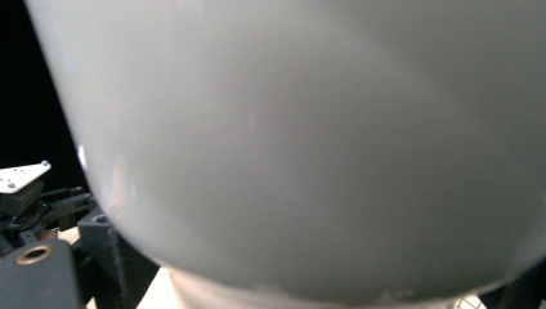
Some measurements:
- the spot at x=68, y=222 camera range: 37.8 cm.
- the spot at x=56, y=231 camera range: 36.4 cm.
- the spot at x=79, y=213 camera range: 38.6 cm.
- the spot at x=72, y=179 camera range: 40.9 cm.
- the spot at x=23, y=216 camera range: 33.4 cm.
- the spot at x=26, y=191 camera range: 33.8 cm.
